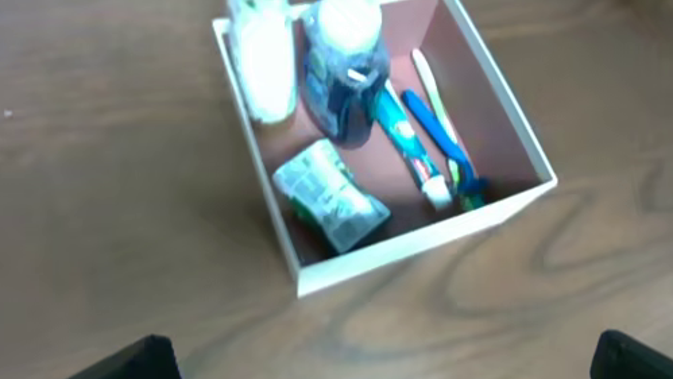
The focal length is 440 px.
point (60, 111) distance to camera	382 mm.
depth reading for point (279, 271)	345 mm.
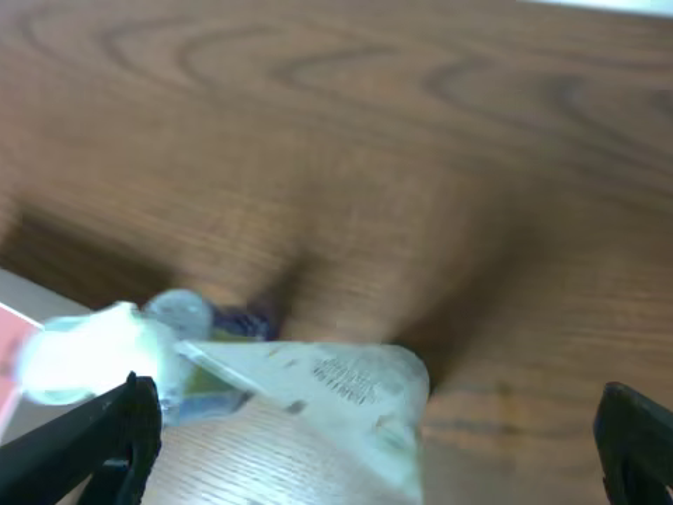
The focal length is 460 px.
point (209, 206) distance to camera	389 mm.
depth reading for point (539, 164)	323 mm.
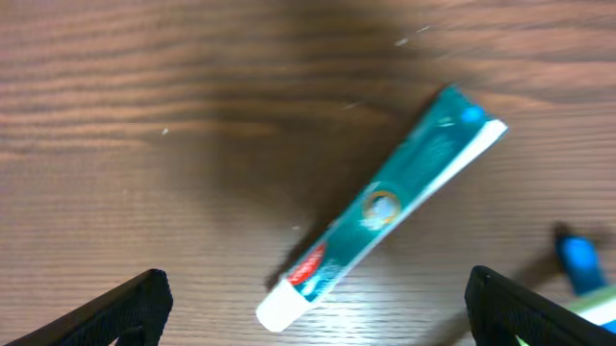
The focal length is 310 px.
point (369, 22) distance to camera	163 mm.
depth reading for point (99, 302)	69 mm.
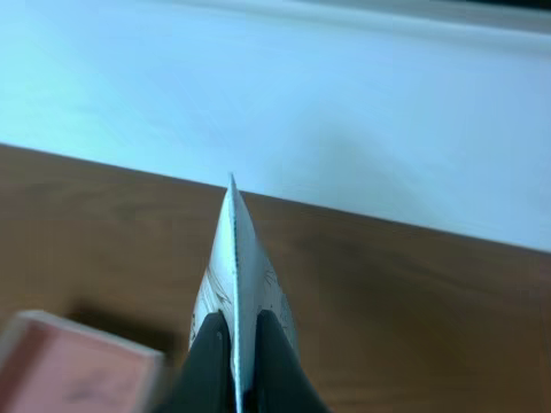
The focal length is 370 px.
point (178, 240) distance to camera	665 mm.
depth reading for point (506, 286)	669 mm.
